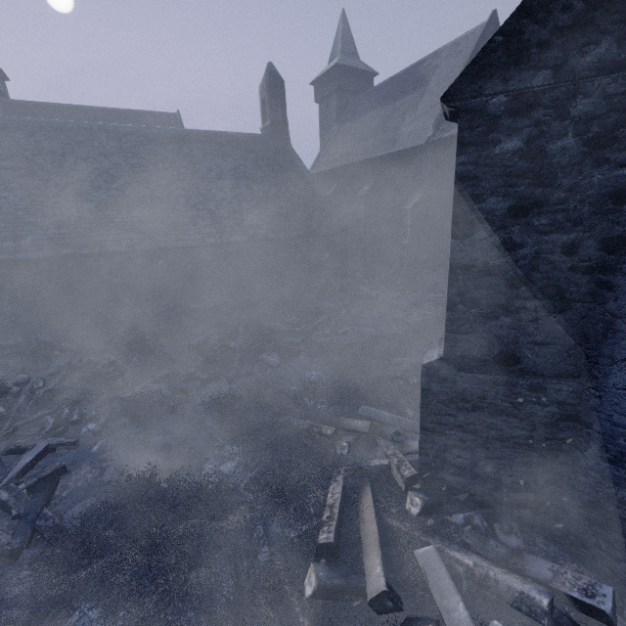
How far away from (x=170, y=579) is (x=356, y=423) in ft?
10.1

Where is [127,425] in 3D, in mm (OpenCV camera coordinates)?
(-3664, 2233, 6188)

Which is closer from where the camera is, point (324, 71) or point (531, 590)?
point (531, 590)

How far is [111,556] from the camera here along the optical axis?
3557 mm

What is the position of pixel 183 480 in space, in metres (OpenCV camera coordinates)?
(-1.90, 2.45, 4.58)

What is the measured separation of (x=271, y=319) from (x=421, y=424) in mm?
8420

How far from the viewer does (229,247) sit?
1520 cm

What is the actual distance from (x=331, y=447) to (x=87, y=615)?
3.26 m

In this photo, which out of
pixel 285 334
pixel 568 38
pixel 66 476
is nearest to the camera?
pixel 568 38

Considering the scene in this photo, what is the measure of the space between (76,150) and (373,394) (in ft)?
59.9

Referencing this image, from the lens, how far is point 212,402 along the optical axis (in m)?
6.48

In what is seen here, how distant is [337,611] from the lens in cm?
297

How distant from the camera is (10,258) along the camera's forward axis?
11383mm

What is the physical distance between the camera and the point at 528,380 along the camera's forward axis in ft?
10.0

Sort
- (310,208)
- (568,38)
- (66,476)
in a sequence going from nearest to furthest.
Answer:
(568,38), (66,476), (310,208)

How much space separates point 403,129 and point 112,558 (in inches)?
866

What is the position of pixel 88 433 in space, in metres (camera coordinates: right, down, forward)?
(-4.38, 2.35, 6.10)

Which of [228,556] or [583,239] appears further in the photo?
[228,556]

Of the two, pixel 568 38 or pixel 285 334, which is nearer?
pixel 568 38

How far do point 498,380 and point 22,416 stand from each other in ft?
28.5

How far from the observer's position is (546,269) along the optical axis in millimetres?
2730

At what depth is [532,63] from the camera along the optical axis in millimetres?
2381

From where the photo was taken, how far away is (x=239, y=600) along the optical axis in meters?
3.16
